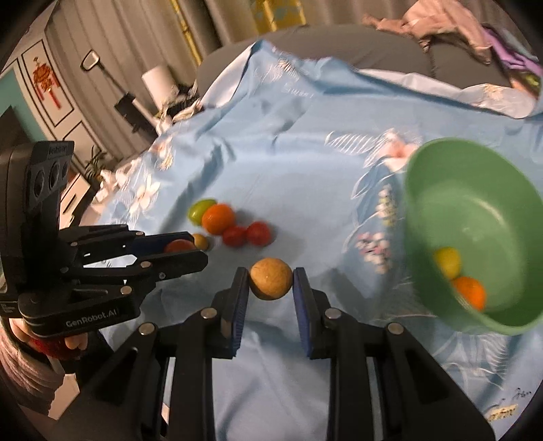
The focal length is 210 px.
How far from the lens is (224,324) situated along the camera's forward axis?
73mm

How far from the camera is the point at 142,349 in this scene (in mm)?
52

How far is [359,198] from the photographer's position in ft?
0.77

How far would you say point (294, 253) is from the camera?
217mm

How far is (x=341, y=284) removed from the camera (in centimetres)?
17.2

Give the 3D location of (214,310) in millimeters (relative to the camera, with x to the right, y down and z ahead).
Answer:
(-24, 37, 79)

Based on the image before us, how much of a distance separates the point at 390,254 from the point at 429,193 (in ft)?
0.35

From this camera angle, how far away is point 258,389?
0.438 ft

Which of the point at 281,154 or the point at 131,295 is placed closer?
the point at 131,295

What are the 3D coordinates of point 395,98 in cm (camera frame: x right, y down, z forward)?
(30.1, -30.3, 37.8)

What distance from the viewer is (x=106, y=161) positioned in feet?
5.71

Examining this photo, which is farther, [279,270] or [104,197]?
[104,197]

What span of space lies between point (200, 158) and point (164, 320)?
26.3 cm

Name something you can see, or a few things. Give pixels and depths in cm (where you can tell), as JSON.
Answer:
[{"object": "yellow fruit", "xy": [447, 260], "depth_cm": 12.8}, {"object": "tan round fruit", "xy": [270, 277], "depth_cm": 10.7}, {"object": "green bowl", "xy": [509, 237]}]

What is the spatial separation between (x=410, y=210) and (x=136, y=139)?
221.7 centimetres

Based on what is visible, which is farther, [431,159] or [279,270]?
[431,159]

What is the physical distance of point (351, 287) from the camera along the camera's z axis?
0.16 m

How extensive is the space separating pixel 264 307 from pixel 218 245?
4.04 inches
